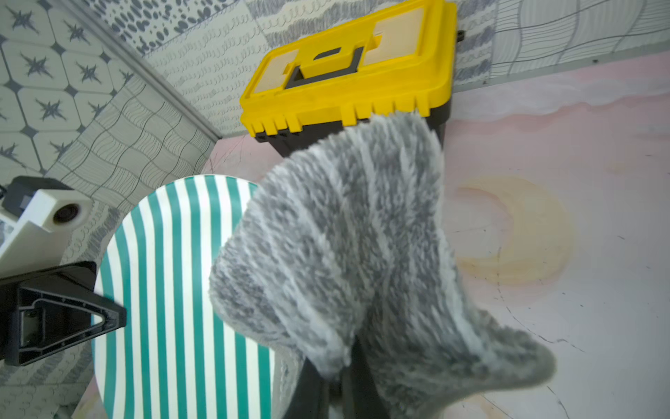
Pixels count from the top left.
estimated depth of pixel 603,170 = 30 cm.
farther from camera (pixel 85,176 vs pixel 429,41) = Pixel 85,176.
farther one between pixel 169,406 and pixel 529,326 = Pixel 529,326.
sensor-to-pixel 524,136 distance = 36 cm.
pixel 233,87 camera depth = 63 cm.
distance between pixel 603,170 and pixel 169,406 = 52 cm.
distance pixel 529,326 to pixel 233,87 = 74 cm.
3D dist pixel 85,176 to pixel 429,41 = 75 cm.
